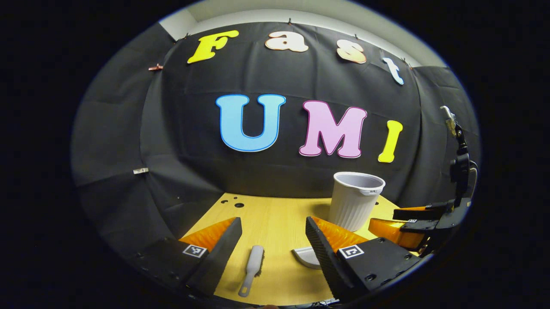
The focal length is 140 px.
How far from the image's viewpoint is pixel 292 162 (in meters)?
0.669

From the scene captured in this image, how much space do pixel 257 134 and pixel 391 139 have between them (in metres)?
0.737

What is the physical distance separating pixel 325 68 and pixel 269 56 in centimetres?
28.5

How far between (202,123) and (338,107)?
66.9 cm

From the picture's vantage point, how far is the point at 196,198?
67.7 centimetres

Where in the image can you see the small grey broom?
(251, 268)

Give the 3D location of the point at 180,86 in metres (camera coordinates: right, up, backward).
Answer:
(-0.522, 0.442, -0.533)

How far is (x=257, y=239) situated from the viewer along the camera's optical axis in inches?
16.60

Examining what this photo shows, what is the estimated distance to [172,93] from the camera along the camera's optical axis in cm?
53.8

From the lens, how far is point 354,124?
576 mm

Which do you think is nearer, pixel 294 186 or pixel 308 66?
pixel 308 66

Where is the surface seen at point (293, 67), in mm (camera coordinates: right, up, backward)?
(90, 484, -518)

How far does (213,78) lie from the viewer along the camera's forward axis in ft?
1.746

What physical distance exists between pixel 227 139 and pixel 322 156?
471 mm

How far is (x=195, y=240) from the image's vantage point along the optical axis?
0.268 ft

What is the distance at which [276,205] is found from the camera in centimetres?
69.0
